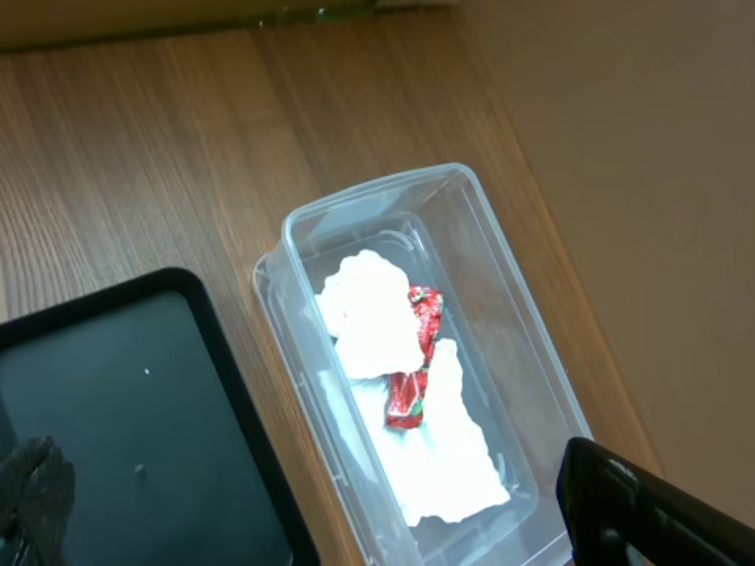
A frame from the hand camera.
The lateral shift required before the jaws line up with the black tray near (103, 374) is 6.5 inches left.
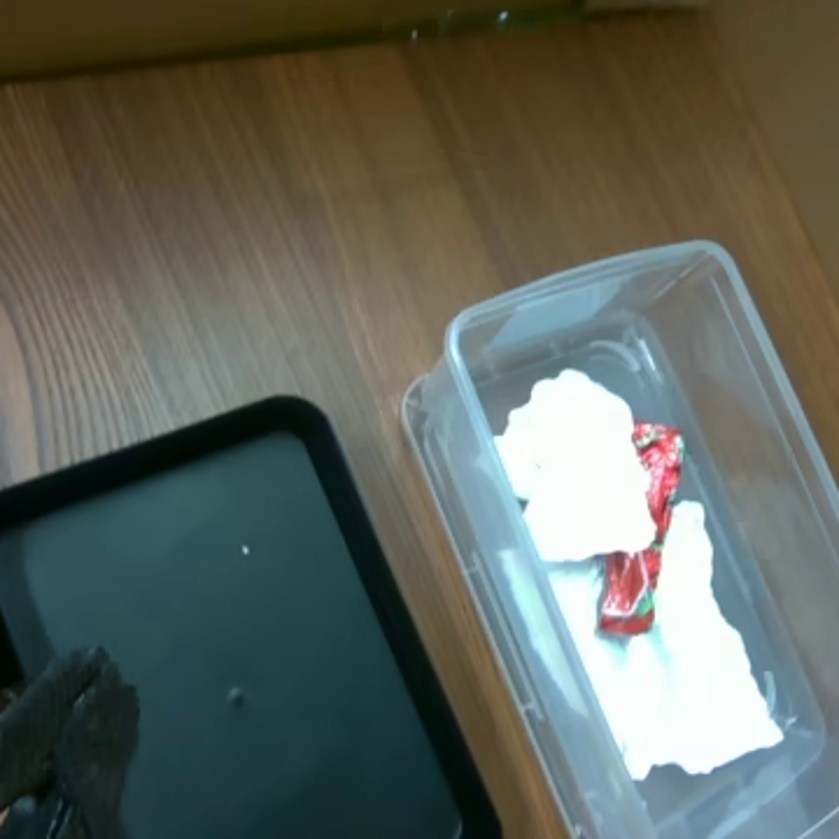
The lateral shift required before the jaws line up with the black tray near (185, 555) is 6.4 inches left.
